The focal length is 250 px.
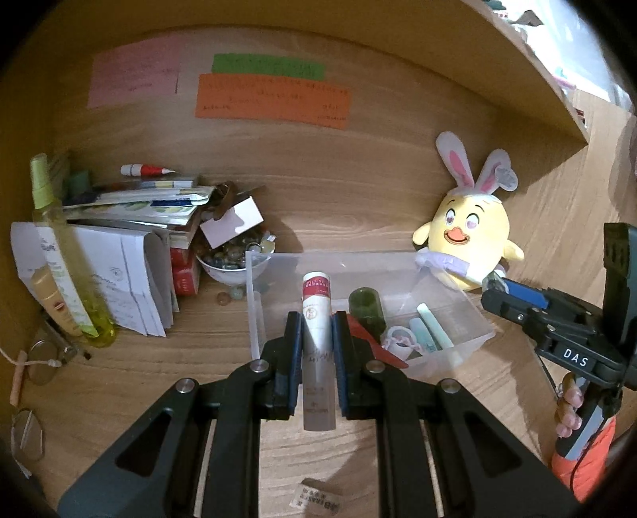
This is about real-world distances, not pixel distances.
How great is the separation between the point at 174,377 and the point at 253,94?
341 millimetres

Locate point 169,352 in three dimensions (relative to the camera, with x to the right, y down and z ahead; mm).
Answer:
(-164, 103, 218)

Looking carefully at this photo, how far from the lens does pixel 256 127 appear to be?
282 millimetres

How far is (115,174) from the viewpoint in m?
0.242

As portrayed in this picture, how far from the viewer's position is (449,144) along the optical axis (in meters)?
0.341

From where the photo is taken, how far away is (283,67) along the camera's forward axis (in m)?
0.241

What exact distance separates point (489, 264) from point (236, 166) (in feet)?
1.351

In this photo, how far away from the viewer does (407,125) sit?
32.9 cm

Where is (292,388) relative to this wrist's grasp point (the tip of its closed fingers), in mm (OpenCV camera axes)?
(-8, 9, -58)

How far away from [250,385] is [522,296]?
23.1cm

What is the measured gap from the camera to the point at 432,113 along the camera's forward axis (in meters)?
0.321

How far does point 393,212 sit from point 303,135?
21.1 centimetres

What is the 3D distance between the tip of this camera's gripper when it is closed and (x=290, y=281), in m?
0.169

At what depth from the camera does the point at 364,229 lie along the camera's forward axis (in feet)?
1.395

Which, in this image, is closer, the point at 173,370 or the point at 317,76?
the point at 173,370

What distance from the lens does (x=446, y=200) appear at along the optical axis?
38.6 cm

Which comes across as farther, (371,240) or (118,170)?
(371,240)

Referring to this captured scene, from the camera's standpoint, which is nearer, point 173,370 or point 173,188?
point 173,370

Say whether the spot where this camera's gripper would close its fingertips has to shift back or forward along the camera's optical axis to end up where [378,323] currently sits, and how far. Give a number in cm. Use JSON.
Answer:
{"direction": "forward", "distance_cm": 13.0}

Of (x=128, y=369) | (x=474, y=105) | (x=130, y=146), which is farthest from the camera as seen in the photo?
(x=474, y=105)

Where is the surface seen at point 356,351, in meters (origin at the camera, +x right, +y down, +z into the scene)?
(0.014, 0.036, 0.088)

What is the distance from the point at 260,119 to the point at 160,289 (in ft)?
0.785

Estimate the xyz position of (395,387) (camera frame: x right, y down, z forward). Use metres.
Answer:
(0.024, 0.041, 0.066)

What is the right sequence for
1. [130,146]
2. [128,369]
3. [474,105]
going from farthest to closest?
[474,105], [130,146], [128,369]

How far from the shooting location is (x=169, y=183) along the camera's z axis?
0.808ft

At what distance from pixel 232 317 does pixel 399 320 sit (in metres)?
0.222

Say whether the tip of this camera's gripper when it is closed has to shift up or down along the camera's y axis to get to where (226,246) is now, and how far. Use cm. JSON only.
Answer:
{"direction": "up", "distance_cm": 4.9}
